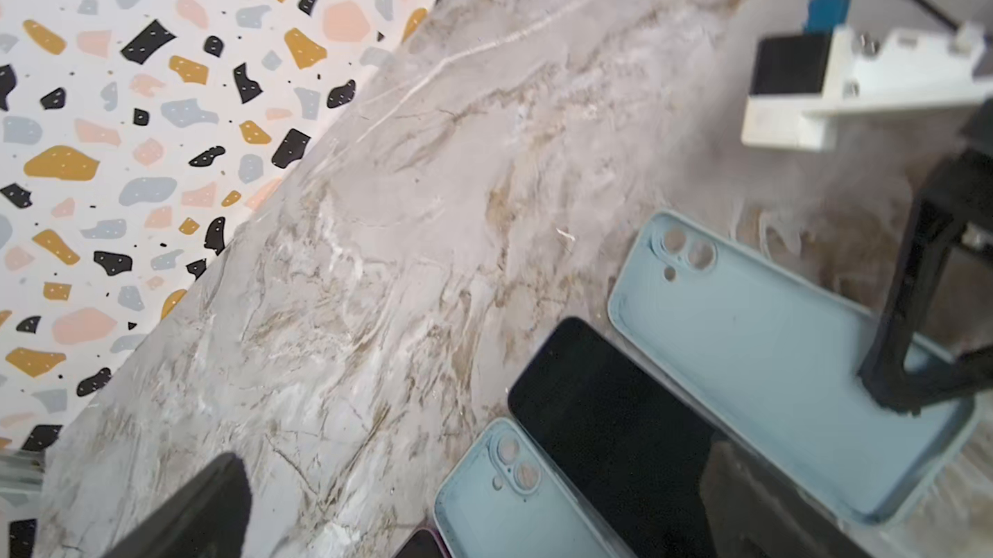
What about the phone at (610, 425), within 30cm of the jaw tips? yep
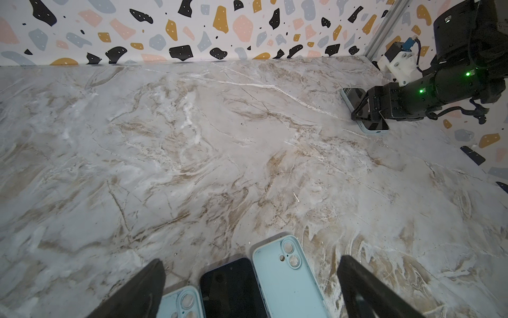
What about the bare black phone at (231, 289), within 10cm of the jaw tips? nope
